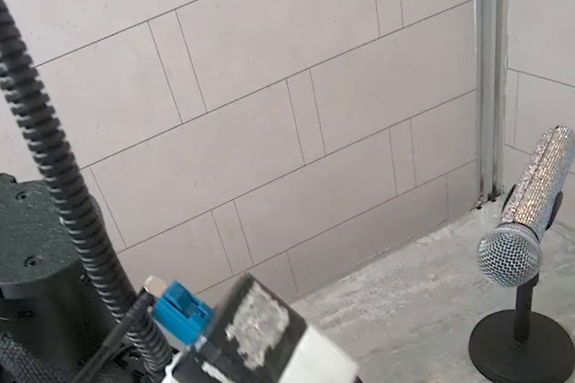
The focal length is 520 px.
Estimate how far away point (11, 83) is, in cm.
11.0
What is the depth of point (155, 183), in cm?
74.6
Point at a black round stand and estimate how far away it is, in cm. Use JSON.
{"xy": [519, 346], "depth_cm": 64.0}
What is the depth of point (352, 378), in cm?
14.6
